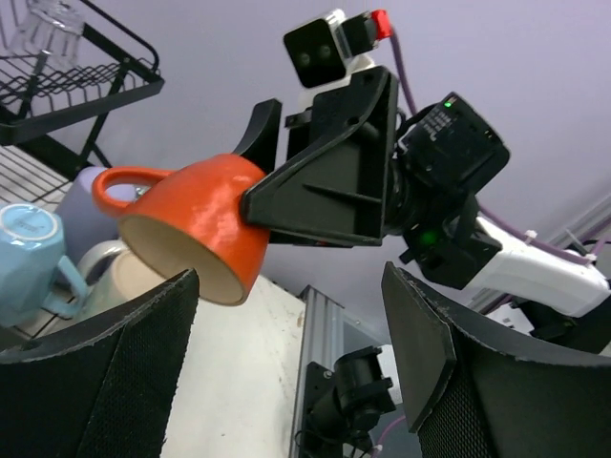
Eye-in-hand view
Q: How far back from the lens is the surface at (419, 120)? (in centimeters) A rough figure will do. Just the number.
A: 29
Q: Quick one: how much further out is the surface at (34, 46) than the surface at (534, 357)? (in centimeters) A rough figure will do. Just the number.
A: 33
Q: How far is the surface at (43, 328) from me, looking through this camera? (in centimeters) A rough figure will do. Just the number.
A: 40
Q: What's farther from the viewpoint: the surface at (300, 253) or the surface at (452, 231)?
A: surface at (300, 253)
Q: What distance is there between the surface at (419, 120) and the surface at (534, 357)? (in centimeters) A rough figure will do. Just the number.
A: 25
